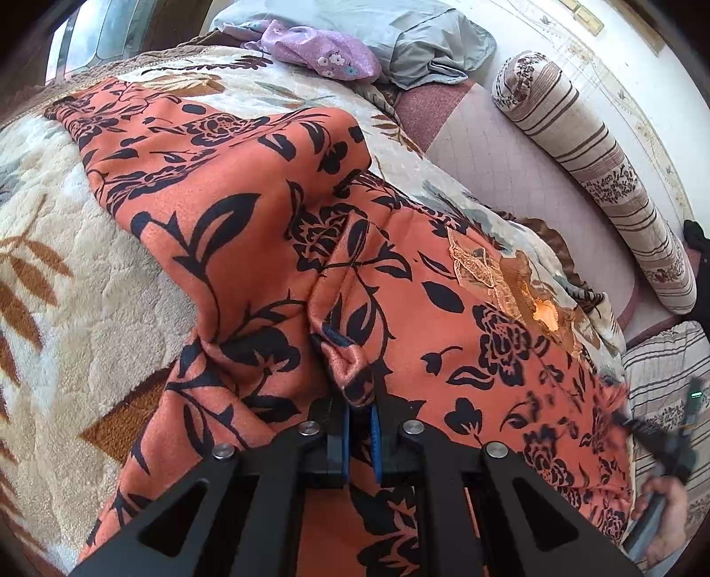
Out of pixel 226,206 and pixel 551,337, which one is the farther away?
pixel 551,337
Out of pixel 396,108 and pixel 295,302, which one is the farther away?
pixel 396,108
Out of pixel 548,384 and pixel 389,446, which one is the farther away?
pixel 548,384
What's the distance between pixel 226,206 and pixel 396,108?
48.1 cm
